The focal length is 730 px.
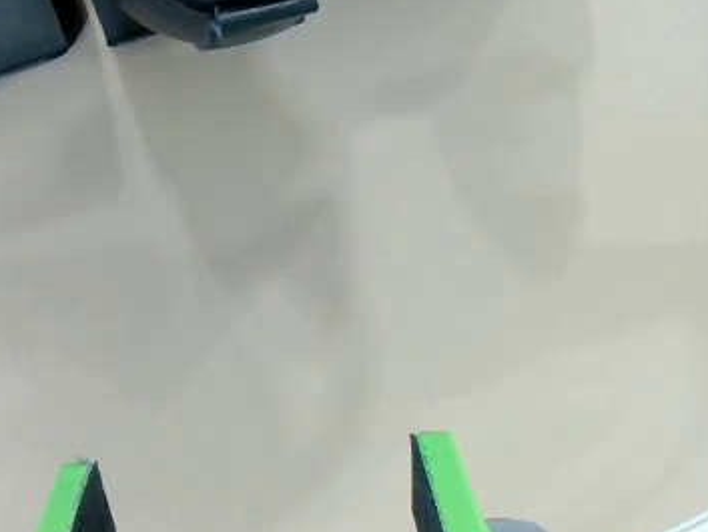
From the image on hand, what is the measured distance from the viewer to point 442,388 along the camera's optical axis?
372mm

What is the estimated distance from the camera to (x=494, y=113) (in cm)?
33.8

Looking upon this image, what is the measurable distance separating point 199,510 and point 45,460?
8.6cm

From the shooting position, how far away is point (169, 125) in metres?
0.31

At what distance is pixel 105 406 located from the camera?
1.105 feet

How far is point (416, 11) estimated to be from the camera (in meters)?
0.32

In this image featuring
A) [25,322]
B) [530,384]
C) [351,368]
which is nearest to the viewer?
[25,322]

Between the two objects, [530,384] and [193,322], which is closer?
[193,322]

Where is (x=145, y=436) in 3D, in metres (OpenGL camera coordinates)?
(-0.103, -0.085, -0.346)

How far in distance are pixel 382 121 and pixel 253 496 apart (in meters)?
0.20

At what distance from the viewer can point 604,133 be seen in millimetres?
353

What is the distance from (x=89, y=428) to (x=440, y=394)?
18.0 centimetres

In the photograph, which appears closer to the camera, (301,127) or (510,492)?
(301,127)

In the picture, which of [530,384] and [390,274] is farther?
[530,384]

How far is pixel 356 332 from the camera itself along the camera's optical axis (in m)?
0.35

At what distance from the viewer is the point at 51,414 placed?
1.091 ft

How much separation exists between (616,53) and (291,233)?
18.7 centimetres

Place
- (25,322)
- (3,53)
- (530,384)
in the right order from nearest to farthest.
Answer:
(3,53)
(25,322)
(530,384)

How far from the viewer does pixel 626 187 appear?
0.36 meters

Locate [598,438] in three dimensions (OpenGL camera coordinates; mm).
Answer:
(145, -99, -404)

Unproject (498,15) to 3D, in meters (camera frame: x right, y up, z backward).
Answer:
(0.070, 0.117, -0.325)

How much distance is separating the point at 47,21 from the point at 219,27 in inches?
4.29

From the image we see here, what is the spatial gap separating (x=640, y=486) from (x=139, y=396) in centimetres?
30.8
